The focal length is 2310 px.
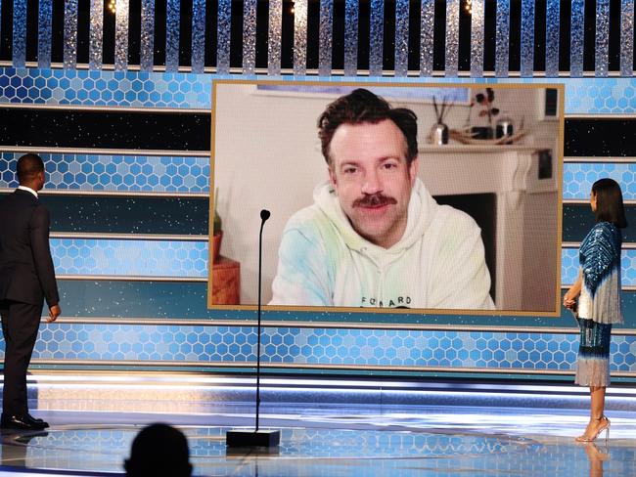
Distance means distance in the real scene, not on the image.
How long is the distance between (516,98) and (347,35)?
1.15 metres

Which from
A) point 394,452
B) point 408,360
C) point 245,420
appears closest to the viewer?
point 394,452

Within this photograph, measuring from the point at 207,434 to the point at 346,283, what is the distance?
3.91 m

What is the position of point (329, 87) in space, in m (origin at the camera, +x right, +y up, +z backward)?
(0.07, 0.95, -14.55)

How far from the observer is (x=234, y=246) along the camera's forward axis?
1457 cm

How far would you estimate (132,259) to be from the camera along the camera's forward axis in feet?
48.3

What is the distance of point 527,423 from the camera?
12586 millimetres

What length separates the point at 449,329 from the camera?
14.5m

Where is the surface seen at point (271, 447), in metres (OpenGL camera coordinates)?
(-0.20, -0.89, -9.85)

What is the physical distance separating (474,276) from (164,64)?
238cm

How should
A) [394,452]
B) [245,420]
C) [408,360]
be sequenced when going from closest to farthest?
1. [394,452]
2. [245,420]
3. [408,360]

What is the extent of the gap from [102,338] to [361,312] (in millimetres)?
1674

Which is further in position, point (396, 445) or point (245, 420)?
point (245, 420)

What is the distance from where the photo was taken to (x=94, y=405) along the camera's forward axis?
13.9 metres

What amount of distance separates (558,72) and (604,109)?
0.37 m

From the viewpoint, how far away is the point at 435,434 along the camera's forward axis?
11.2 metres

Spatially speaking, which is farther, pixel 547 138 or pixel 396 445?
pixel 547 138

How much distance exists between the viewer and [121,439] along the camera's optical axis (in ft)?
33.9

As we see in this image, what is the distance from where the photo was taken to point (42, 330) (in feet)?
48.3

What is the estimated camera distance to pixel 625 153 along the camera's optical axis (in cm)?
1437

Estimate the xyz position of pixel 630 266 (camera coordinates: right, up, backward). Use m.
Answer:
(1.95, -0.17, -14.41)

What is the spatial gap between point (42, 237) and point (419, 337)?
392 centimetres
